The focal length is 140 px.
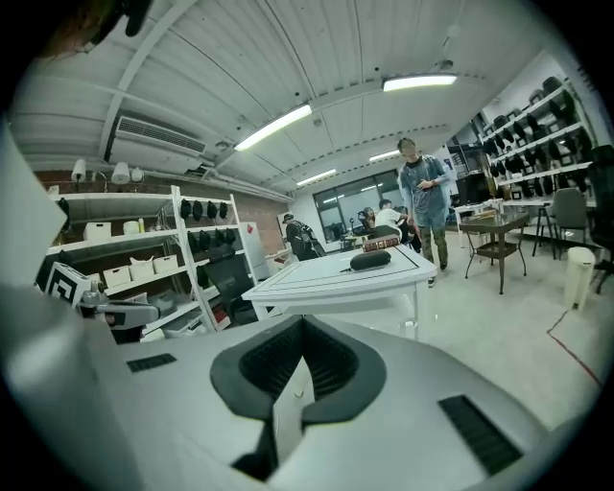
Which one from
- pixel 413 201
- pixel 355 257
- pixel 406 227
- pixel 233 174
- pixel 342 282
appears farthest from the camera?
pixel 233 174

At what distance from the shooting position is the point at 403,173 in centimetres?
151.1

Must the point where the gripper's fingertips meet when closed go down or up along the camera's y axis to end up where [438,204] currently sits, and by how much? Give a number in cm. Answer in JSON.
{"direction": "up", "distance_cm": 51.3}

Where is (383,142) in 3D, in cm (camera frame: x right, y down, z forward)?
(196.5, -260.8, 304.6)

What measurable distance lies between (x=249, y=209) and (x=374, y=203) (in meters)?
3.966

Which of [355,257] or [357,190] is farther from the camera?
[357,190]

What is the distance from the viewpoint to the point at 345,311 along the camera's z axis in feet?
2.152

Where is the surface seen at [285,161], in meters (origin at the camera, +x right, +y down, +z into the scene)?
(-0.554, -2.076, 3.376)

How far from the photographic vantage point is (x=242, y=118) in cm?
163.1

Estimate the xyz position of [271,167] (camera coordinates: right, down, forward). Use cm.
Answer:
(-91.3, -196.9, 345.1)

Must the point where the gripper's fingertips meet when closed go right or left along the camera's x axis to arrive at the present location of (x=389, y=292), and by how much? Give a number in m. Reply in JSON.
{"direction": "right", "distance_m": 0.278}

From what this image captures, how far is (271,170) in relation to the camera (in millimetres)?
3602

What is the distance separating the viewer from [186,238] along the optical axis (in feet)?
4.703

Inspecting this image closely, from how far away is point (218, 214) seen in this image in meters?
2.441

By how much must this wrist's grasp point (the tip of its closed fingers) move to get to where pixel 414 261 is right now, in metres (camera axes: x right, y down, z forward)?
(0.401, 0.014, 0.350)

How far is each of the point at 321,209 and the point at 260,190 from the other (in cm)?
219.3

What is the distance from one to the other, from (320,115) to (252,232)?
2.466 meters

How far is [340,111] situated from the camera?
1979mm

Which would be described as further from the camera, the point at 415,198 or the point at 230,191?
the point at 230,191

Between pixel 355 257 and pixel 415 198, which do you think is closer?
pixel 355 257

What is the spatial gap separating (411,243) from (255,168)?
3809mm

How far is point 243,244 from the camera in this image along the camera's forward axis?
2.294 metres

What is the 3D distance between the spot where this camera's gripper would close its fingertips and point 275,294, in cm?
50.0

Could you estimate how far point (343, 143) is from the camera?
309.8cm

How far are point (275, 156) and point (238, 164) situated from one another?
0.868m

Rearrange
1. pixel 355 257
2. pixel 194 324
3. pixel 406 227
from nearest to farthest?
1. pixel 355 257
2. pixel 194 324
3. pixel 406 227

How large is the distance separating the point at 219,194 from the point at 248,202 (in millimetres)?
987
